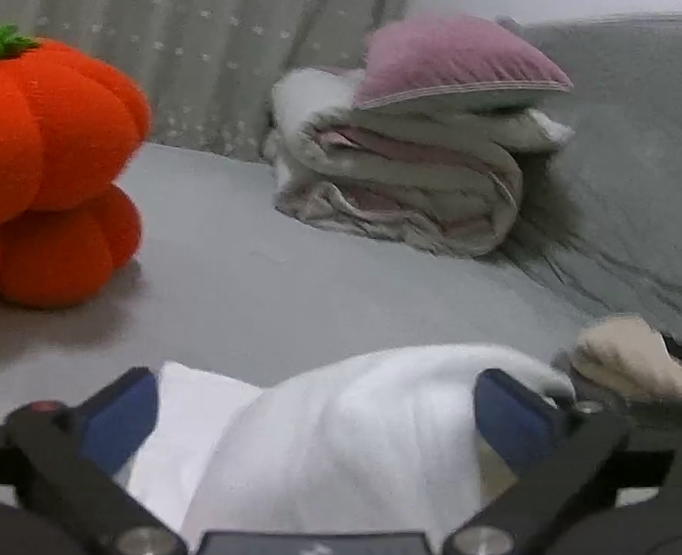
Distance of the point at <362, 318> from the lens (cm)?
67.6cm

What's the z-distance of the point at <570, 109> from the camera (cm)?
110.2cm

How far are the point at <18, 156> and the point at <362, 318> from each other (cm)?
42.5cm

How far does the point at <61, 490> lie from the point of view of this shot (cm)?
6.9cm

